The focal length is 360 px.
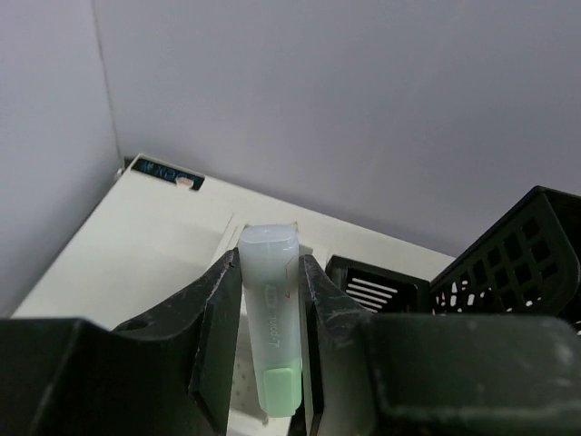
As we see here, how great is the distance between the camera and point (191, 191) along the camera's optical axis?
566 mm

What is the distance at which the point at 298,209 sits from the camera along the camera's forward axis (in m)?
0.58

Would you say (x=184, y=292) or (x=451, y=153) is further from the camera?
(x=451, y=153)

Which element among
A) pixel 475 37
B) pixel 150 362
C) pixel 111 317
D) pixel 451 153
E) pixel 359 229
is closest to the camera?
pixel 150 362

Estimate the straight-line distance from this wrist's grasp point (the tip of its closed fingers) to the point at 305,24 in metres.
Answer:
0.31

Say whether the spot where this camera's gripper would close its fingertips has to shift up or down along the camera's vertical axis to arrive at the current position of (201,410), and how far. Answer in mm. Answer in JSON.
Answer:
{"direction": "down", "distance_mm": 24}

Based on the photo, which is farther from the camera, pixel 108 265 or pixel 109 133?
pixel 109 133

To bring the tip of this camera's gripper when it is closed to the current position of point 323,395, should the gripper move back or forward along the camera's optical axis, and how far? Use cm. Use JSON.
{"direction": "back", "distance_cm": 9.0}

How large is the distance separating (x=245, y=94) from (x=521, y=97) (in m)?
0.31

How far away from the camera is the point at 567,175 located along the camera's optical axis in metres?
0.43

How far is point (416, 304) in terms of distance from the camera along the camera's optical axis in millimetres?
358

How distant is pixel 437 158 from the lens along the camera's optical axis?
1.502ft

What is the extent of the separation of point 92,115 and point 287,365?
17.28 inches

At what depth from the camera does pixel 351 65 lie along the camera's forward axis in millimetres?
390

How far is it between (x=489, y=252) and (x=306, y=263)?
24.7 centimetres

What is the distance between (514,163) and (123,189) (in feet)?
1.77

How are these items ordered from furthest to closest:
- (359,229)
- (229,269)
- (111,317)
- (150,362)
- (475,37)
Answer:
1. (359,229)
2. (111,317)
3. (475,37)
4. (229,269)
5. (150,362)

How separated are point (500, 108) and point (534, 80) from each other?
0.04 meters

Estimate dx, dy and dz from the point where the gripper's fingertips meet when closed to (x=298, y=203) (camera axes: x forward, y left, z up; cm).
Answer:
(42.5, -2.9, 4.5)

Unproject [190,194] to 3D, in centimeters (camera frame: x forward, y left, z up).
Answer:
(56.0, 14.7, 4.2)

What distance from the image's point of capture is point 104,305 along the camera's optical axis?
422mm

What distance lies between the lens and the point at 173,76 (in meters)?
0.45

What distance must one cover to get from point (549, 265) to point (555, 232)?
2.4 cm

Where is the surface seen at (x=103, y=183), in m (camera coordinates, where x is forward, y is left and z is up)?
(0.539, 0.275, 0.058)

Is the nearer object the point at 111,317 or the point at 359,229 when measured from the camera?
the point at 111,317

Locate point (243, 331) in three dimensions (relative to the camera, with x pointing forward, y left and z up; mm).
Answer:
(300, 34, -92)

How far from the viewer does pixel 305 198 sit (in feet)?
1.84
